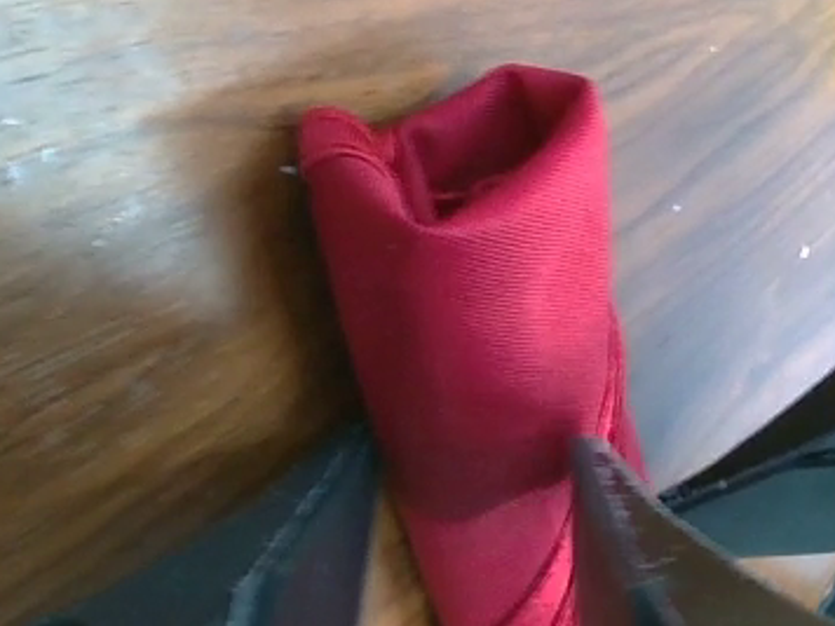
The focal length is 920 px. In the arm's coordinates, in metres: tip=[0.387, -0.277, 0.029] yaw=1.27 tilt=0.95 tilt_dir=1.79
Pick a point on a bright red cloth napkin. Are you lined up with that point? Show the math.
Bright red cloth napkin: at (460, 169)
Where the gripper would land if it went straight down: (469, 451)
Gap right in the image ≈ 0.004 m
Gap up in the image ≈ 0.045 m
Image right, in the arm's axes = (cos(yaw), sin(yaw)) = (cos(1.27), sin(1.27)) = (0.296, 0.955)
Image up, in the arm's axes = (-sin(yaw), cos(yaw)) = (-0.955, 0.296)
Move = gap right × image right + gap up × image up = 0.004 × (0.296, 0.955) + 0.045 × (-0.955, 0.296) = (-0.042, 0.017) m
New position = tip + move = (0.387, -0.277) + (-0.042, 0.017) = (0.345, -0.260) m
Distance to move = √((-0.042)² + 0.017²) = 0.045 m
Lined up (within 0.02 m)? 0.045 ≥ 0.02, so no
